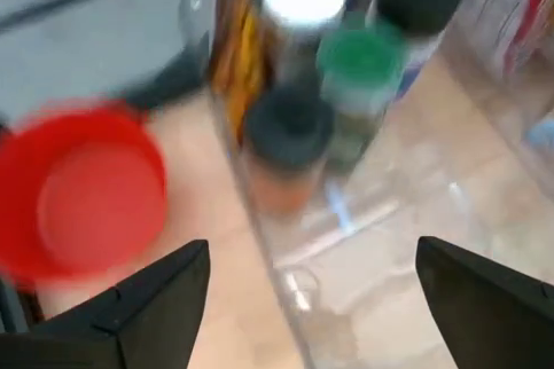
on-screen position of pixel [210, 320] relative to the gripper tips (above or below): Below.
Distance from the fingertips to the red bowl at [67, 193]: 23cm.
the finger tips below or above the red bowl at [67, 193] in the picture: Below.
